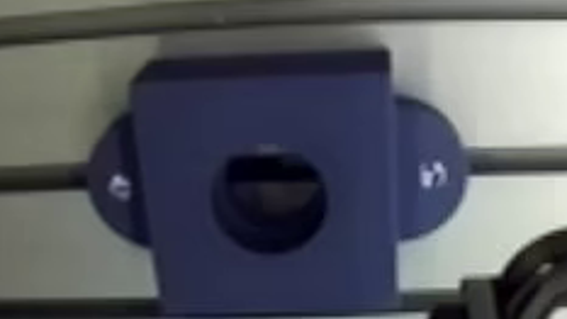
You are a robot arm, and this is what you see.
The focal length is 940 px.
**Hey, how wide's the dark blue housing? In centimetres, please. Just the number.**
7.9

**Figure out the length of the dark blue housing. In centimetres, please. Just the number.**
11.9

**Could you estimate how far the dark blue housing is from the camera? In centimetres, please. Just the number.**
26.2

